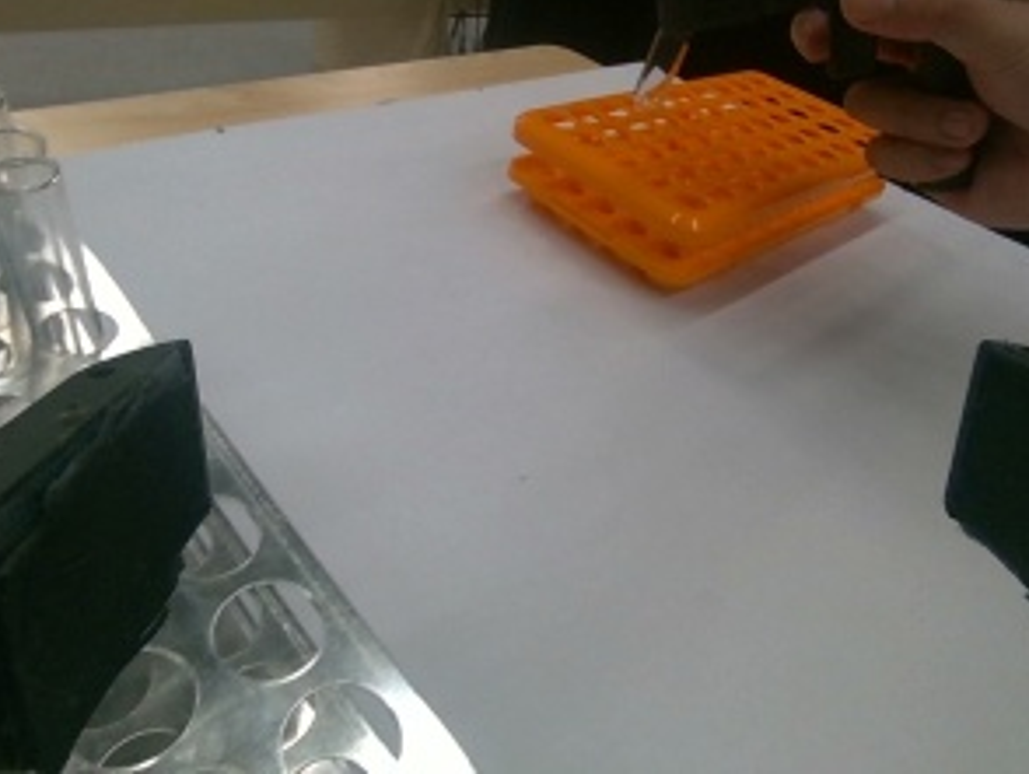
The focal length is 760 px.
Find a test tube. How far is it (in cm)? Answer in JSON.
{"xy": [19, 187], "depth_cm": 16.0}
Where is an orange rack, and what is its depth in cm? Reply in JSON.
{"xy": [691, 173], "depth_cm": 38.3}
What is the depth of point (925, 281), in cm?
44.0
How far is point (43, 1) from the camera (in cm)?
130.8
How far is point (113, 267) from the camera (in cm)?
31.4
